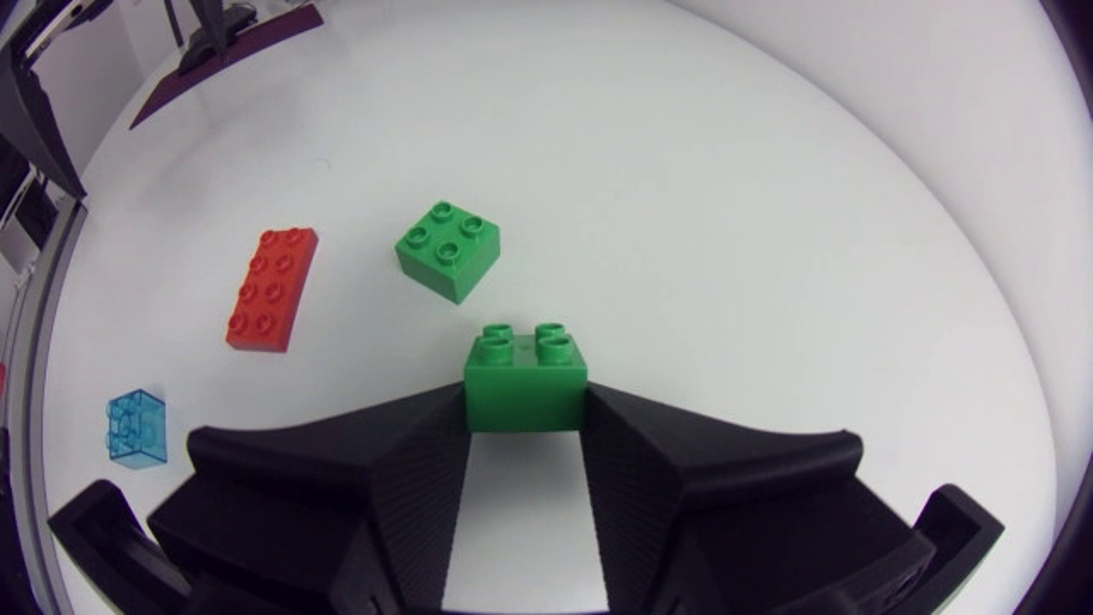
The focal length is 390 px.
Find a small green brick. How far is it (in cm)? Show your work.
Location: (450, 246)
Opposite edges: (421, 282), (474, 215)
Size in the image = √((474 - 421)² + (282 - 215)²) = 85 px
Real size ≈ 3.5 cm
Depth = focal length × real size / size in the image = 390 × 3.5 / 85 = 16.1 cm
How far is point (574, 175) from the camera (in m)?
0.206
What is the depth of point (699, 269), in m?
0.173
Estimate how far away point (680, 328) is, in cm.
15.5
